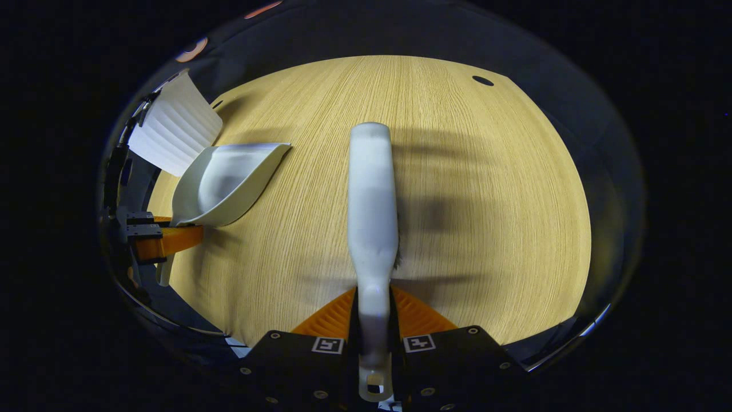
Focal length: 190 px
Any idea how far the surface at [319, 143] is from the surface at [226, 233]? about 6.6 inches
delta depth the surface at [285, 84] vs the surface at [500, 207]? about 4.3 inches
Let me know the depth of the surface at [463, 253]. about 5.7 inches
